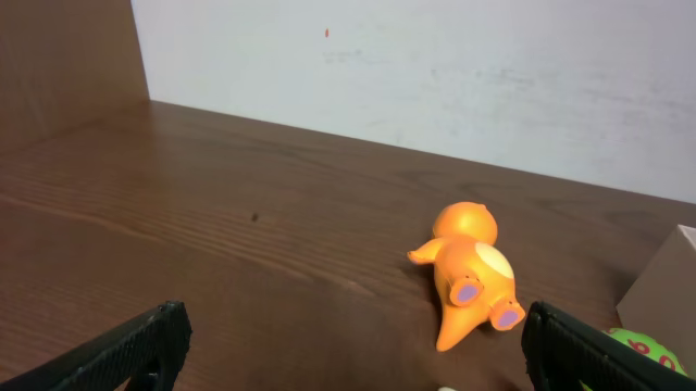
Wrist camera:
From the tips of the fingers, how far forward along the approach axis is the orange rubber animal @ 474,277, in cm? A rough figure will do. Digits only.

14

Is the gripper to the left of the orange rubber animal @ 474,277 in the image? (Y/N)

Y

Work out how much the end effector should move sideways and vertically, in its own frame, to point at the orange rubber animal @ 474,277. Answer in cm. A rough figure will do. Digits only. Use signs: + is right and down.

[9, 10]

